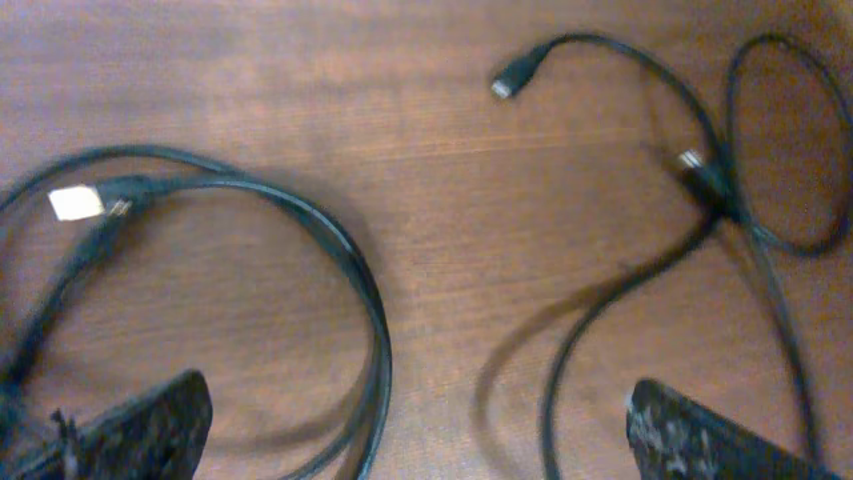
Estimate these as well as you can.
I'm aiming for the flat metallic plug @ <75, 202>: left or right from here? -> left
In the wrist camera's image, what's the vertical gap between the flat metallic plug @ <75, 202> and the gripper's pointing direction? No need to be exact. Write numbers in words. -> up by ten millimetres
